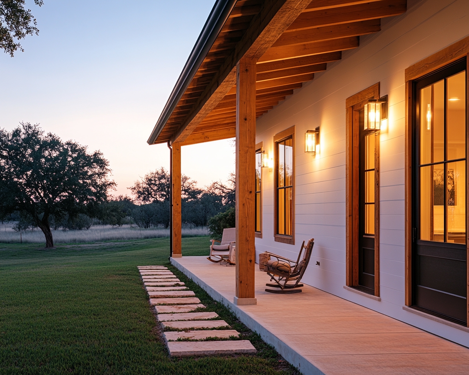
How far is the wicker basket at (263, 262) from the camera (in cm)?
672.3
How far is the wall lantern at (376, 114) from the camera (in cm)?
480.5
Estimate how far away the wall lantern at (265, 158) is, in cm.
930.5
